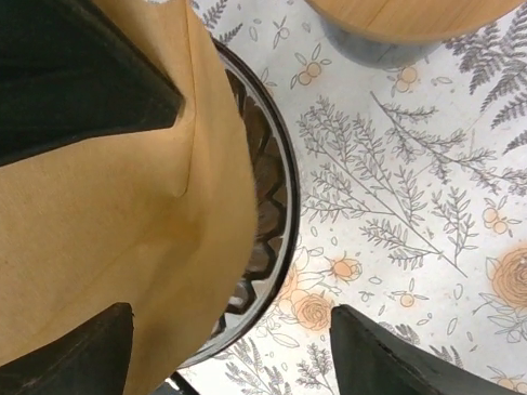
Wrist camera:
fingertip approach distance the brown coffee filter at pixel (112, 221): 0.03 m
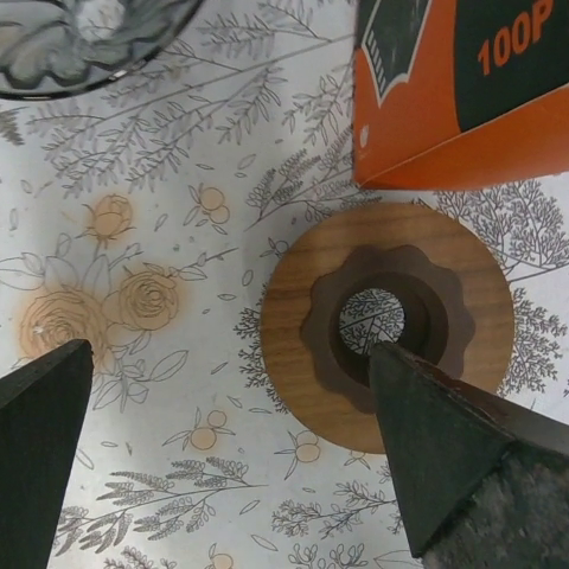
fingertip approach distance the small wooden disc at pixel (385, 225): 0.06 m
